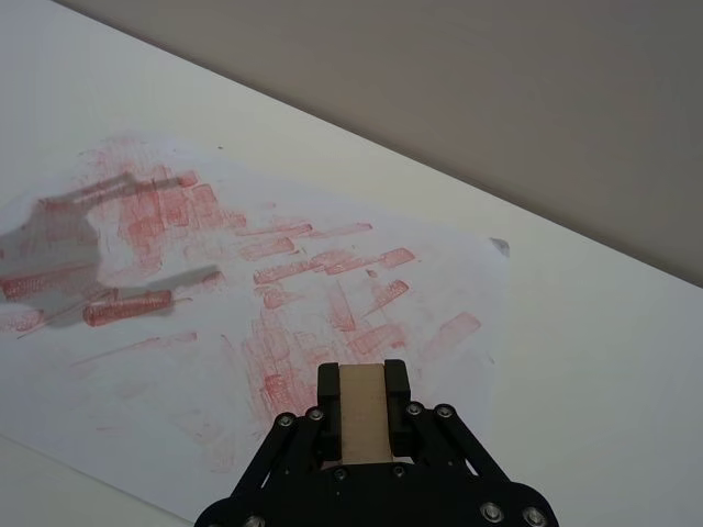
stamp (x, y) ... 363,412
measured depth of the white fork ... White fork not visible.
